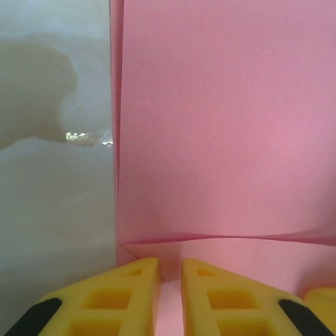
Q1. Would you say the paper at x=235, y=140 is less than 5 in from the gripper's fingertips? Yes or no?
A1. Yes

